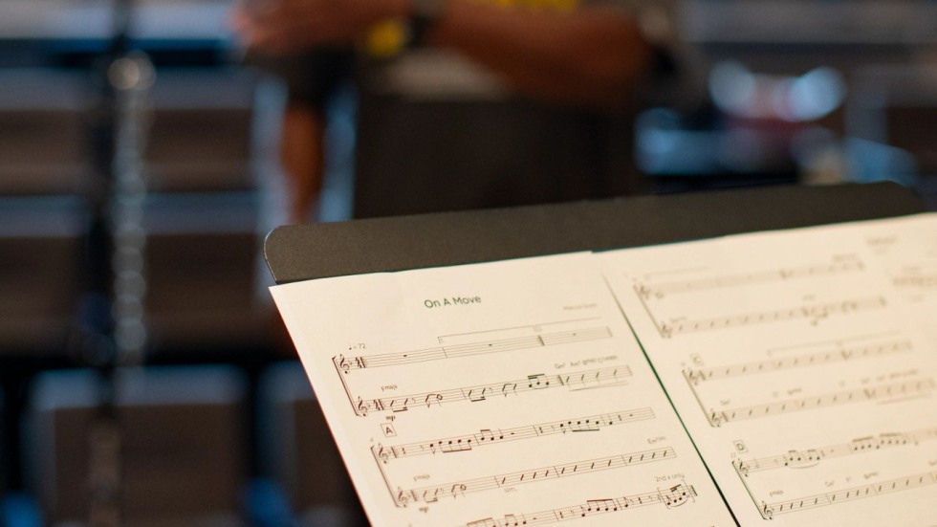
Going by depth from the camera, is the black music stand ledge the nearer one relative to point <420, 21>?
Answer:
yes
If you stretched a string from the black music stand ledge at <565, 226> straight to point <290, 289>, how long would it be?
Answer:
around 0.190 m
Along the viewing direction, how far away is point <874, 258>?
Answer:
around 0.974 m
